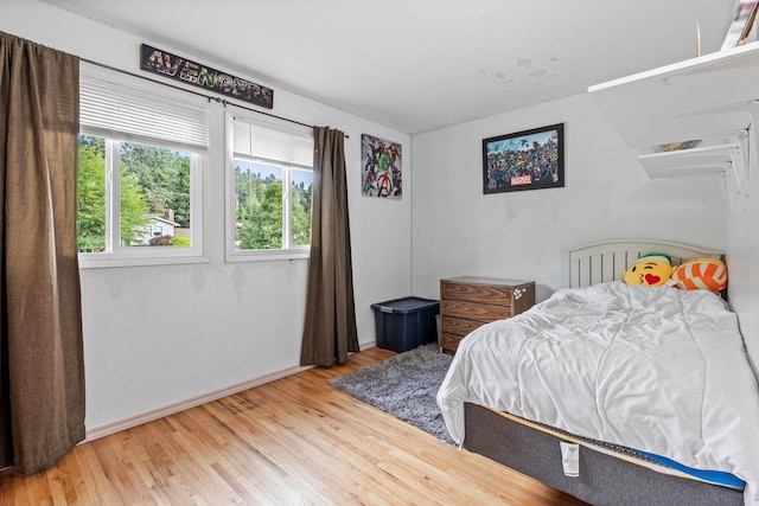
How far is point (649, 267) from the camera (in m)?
2.73
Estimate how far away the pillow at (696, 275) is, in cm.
252.7
